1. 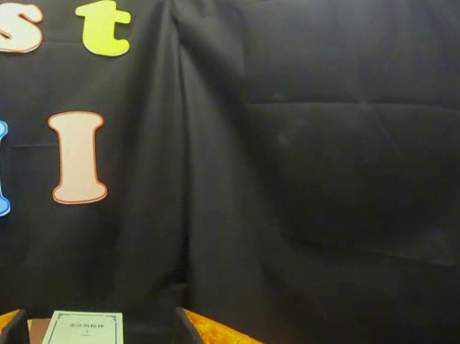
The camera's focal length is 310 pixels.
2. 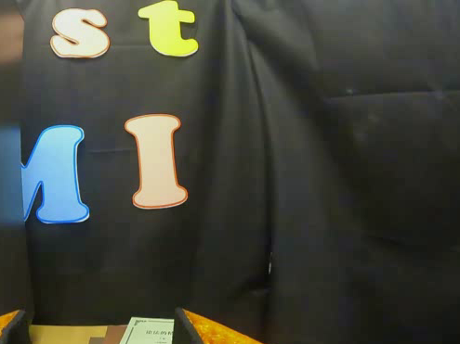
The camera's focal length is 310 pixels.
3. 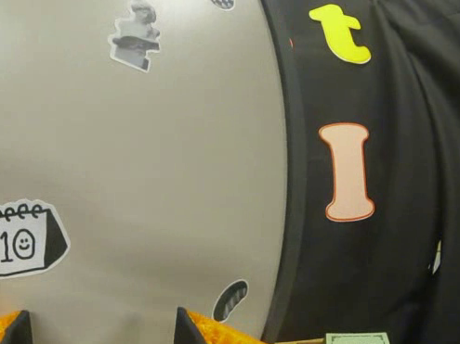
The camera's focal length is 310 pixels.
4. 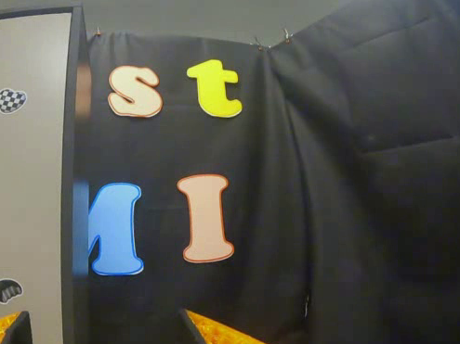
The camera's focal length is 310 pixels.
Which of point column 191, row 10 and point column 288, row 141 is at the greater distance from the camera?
point column 191, row 10
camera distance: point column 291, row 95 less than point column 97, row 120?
no
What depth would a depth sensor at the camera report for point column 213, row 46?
111.0 cm
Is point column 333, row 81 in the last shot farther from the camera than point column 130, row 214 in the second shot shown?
yes
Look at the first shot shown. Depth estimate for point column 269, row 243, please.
73.6 cm
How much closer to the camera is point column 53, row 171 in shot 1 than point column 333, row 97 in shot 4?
19.4 cm
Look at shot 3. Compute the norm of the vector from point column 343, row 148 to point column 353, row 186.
11.9 cm
